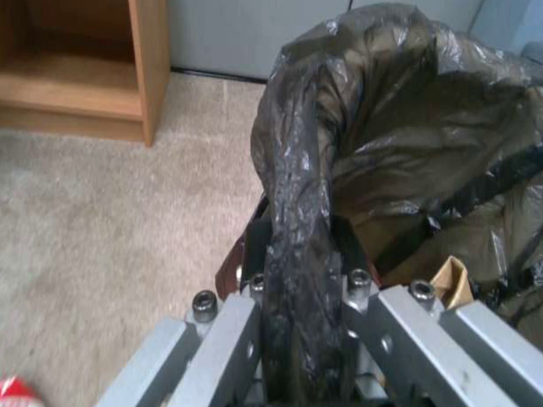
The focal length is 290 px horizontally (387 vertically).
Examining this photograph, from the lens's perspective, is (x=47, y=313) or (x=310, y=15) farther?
(x=310, y=15)

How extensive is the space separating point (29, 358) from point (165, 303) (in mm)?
212

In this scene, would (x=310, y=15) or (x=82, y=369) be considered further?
(x=310, y=15)

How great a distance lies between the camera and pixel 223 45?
39.27 inches

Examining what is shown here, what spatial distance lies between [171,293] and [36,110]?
516 millimetres

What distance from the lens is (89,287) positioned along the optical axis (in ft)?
1.772

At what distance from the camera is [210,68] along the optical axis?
1.045 metres

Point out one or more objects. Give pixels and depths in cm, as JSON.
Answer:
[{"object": "red-and-white cup", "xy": [14, 397], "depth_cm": 40.6}]

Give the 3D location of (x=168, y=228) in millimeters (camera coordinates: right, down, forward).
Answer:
(-227, 42, 646)

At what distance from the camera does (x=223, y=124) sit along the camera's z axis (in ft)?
2.960

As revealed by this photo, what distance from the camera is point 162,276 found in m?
0.580

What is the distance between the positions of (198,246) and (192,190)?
137 mm

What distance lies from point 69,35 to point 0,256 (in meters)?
0.587

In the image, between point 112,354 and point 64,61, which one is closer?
point 112,354

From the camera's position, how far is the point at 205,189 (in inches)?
28.82

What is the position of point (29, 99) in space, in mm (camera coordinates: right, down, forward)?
(-592, -192, 703)

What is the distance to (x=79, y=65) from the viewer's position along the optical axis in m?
0.815

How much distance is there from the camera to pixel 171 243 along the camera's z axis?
62.5 centimetres
